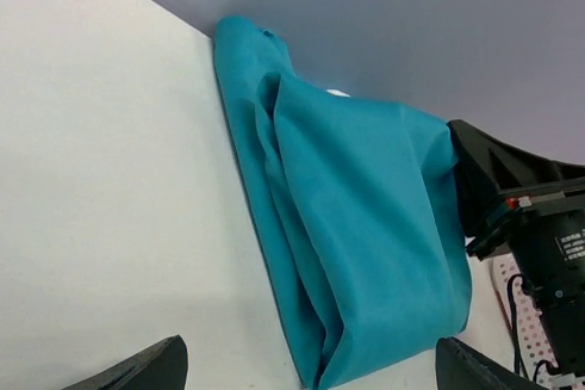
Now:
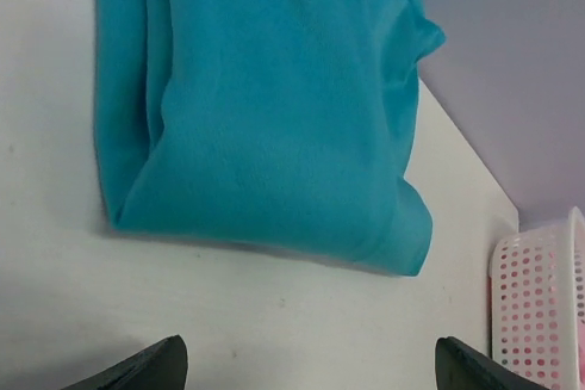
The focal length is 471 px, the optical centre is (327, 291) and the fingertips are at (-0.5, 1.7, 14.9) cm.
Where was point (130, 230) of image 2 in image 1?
out of view
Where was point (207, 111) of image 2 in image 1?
[369, 316]
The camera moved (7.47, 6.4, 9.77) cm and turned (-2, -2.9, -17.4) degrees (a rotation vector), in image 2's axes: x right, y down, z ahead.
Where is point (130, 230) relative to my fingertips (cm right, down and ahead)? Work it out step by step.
Same point in image 1: out of view, so can't triangulate
Depth by eye ~ 14.9 cm
Right of the camera = (x - centre x) * depth / focal length = (130 - 327) * 14.9 / 471 = -6.2 cm
Down from the camera = (y - centre y) * depth / focal length = (230 - 291) * 14.9 / 471 = -1.9 cm
Offset = (right, down, depth) - fingertips = (-6.2, -1.9, 14.9) - (-0.5, 1.7, 14.9) = (-5.7, -3.6, 0.0) cm
Between the fingers? no
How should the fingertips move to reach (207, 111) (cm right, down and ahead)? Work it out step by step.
Same point in image 1: (369, 316)
Lens distortion: small
Without the rotation = (369, 316) rotated by (2, 2.9, 17.4) degrees = (386, 315)
Disparity in y = 315 - 111 = 204 px
Pixels from centre = 315 - 291 = 24 px
Depth = (focal length * move down - pixels from centre * move ahead) / disparity = (471 * 6.4 - 24 * 9.77) / 204 = (3014.4 - 234.48) / 204 = 2779.92 / 204 = 13.6 cm
Right of the camera = (x - centre x) * depth / focal length = (207 - 327) * 13.6 / 471 = -3.5 cm
Down from the camera = (y - centre y) * depth / focal length = (111 - 291) * 13.6 / 471 = -5.2 cm
Offset = (right, down, depth) - fingertips = (-3.5, -5.2, 13.6) - (-0.5, 1.7, 14.9) = (-3.0, -6.9, -1.3) cm
Between the fingers? no
